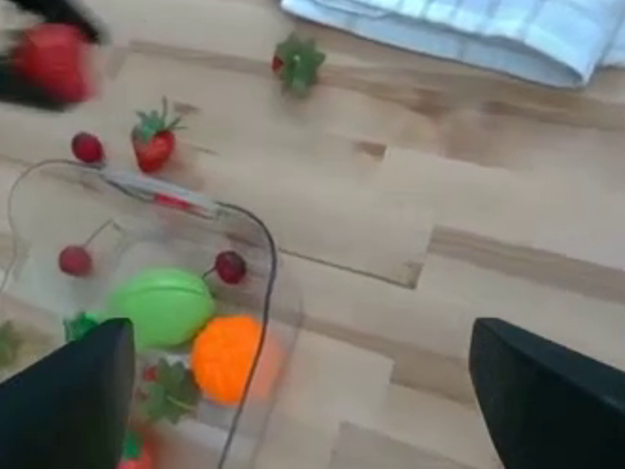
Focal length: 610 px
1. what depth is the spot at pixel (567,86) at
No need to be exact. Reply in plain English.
In camera coordinates, the spot at pixel (567,86) has a depth of 38 cm.
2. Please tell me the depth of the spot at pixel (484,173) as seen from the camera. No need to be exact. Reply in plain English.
The distance from the camera to the spot at pixel (484,173) comes out to 39 cm.
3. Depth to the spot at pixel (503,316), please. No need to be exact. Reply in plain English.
The camera sees the spot at pixel (503,316) at a depth of 37 cm.
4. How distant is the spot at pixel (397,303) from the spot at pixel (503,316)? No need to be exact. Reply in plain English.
Taking depth into account, the spot at pixel (503,316) and the spot at pixel (397,303) are 6 cm apart.
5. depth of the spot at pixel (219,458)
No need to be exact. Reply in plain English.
In this image, the depth of the spot at pixel (219,458) is roughly 38 cm.
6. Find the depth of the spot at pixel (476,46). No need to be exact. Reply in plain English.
The z-distance from the camera to the spot at pixel (476,46) is 40 cm.
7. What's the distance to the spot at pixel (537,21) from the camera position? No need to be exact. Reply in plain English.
The distance from the camera to the spot at pixel (537,21) comes out to 37 cm.
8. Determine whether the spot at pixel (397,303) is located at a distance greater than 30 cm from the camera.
Yes
